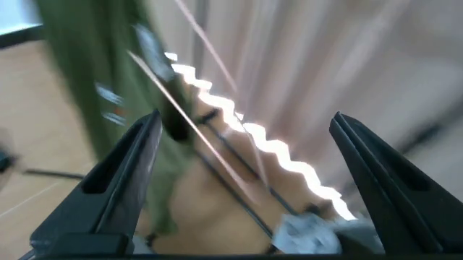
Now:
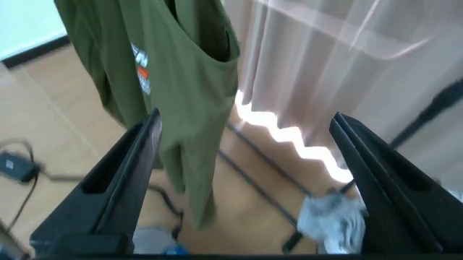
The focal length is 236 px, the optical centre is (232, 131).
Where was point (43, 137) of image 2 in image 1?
[19, 126]
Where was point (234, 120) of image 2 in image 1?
[219, 125]
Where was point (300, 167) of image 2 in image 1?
[281, 178]
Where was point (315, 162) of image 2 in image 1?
[296, 175]
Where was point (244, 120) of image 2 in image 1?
[229, 126]
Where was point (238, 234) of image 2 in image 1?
[214, 242]
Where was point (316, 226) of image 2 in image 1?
[291, 243]
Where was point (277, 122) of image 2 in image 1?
[265, 134]
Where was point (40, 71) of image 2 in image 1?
[22, 55]
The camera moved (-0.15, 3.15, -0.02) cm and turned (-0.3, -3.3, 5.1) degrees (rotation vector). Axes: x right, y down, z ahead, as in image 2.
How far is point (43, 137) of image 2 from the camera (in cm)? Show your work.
Match in image 1: (19, 126)
Lens distortion: too large to triangulate
Depth by eye ≈ 121.7 cm
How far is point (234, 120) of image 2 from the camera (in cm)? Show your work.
Match in image 1: (219, 125)
Lens distortion: small
With the camera's turn undone = (219, 125) rotated by (0.3, 3.3, -5.1) degrees = (232, 124)
Parallax in y = 124 − 120 = 4 px, too small to triangulate
Depth by eye ≈ 129.0 cm
